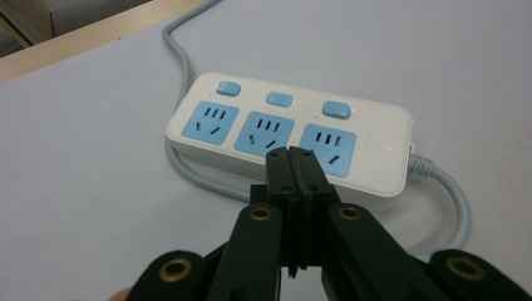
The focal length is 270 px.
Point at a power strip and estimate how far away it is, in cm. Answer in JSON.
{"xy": [242, 116], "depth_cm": 19.9}
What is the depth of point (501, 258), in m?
0.161
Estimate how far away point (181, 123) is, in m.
0.202
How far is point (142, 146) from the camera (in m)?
0.231
